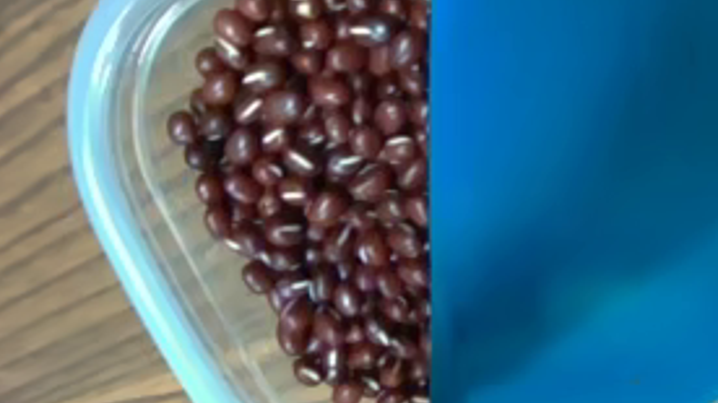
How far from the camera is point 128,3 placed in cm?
13.7

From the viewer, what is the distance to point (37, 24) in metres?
0.232

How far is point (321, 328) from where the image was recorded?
0.560ft

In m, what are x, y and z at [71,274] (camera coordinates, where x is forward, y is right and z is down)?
(0.258, -0.082, 0.021)

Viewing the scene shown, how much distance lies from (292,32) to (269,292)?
0.169 feet

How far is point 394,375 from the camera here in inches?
6.72

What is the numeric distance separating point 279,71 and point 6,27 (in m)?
0.111

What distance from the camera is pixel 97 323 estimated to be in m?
0.261

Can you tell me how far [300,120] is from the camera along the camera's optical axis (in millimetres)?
162

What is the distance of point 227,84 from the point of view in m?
0.161

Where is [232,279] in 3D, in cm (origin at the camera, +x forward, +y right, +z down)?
(16.9, -2.4, 1.5)

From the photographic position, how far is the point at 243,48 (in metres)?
0.158

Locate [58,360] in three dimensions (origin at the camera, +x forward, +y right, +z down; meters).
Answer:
(0.271, -0.090, 0.048)

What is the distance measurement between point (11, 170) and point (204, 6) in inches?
5.02

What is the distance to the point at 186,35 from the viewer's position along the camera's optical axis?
151 millimetres

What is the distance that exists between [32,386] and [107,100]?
0.163 m

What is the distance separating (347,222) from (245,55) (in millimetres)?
37

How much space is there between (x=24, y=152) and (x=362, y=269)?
0.126 meters
